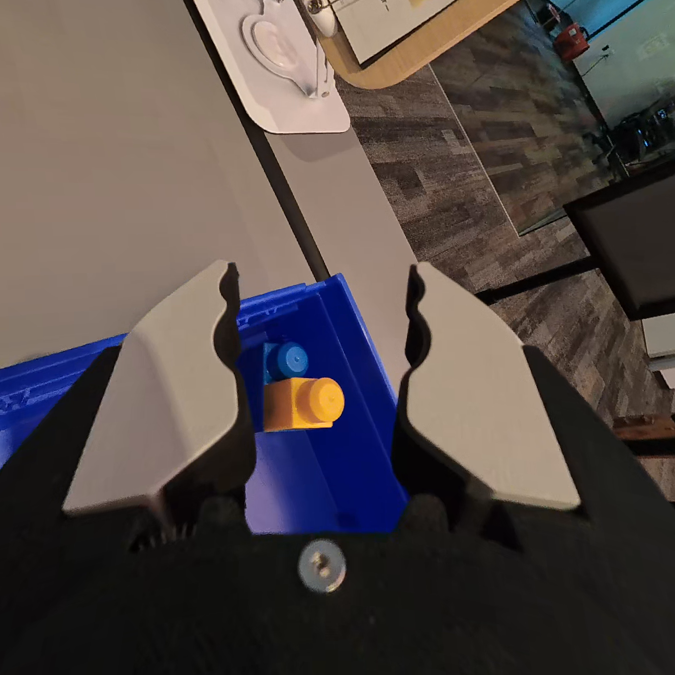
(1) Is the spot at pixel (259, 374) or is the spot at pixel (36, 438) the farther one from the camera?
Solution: the spot at pixel (259, 374)
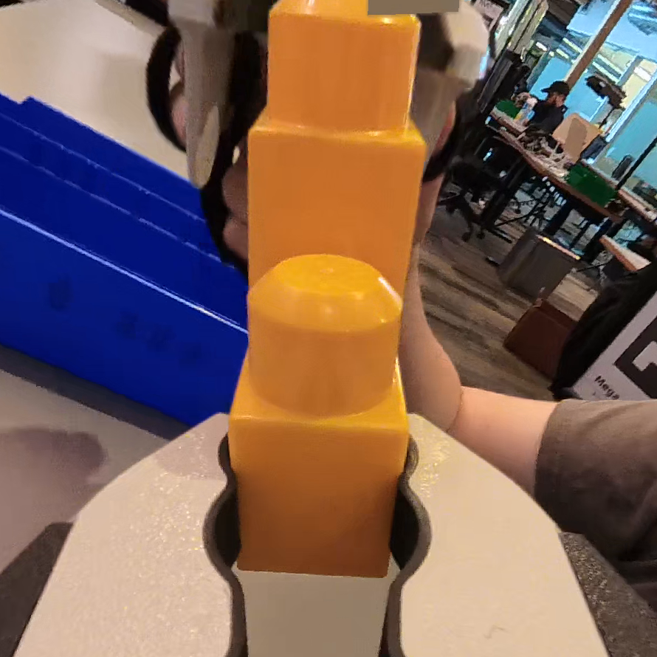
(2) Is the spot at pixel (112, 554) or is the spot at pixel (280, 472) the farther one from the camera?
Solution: the spot at pixel (280, 472)
